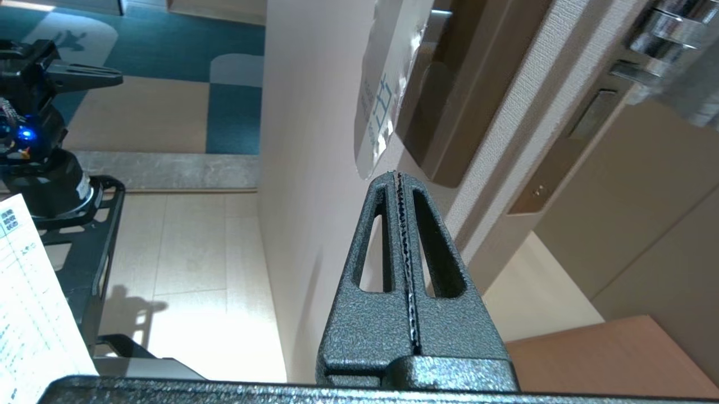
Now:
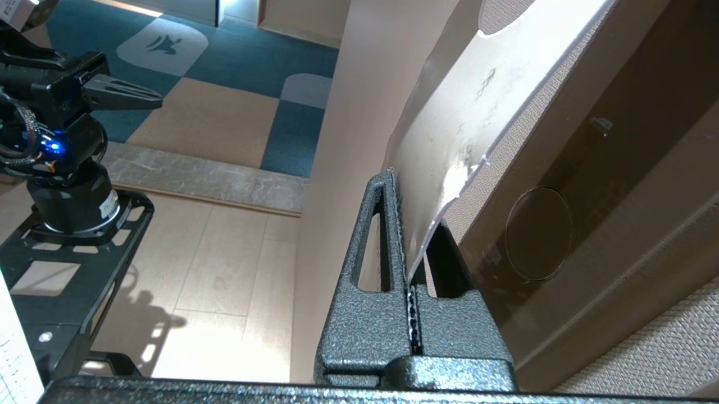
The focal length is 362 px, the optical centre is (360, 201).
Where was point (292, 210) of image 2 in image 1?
[247, 187]
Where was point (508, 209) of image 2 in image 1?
[419, 83]
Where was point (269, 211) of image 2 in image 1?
[225, 191]
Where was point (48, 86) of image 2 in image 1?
[18, 73]
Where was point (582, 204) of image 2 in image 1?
[453, 61]
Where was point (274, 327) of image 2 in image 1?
[254, 293]
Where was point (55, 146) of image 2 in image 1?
[26, 133]
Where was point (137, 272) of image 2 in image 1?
hidden
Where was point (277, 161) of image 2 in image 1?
[222, 144]
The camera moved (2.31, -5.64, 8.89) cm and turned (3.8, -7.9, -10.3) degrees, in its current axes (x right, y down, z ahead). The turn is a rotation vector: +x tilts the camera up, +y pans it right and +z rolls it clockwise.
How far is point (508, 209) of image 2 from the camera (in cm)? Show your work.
In image 1: (419, 83)
Lens distortion: small
Corrected for the turn = (419, 83) rotated by (-3.8, 7.9, 10.3) degrees = (489, 122)
Shift in y = 122 - 209 = -87 px
Pixels from centre = 122 - 201 = -79 px
Depth = (focal length * move down - pixels from centre * move ahead) / shift = (362 * (-5.64) - (-79) * 8.89) / (-87) = (-2041.68 - (-702.31)) / (-87) = -1339.37 / (-87) = 15.4 cm
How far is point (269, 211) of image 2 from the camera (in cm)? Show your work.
In image 1: (225, 191)
Lens distortion: small
Corrected for the turn = (225, 191) rotated by (-3.8, 7.9, 10.3) degrees = (281, 196)
Shift in y = 196 - 211 = -15 px
Pixels from centre = 196 - 201 = -5 px
Depth = (focal length * move down - pixels from centre * move ahead) / shift = (362 * (-5.64) - (-5) * 8.89) / (-15) = (-2041.68 - (-44.45)) / (-15) = -1997.23 / (-15) = 133.1 cm
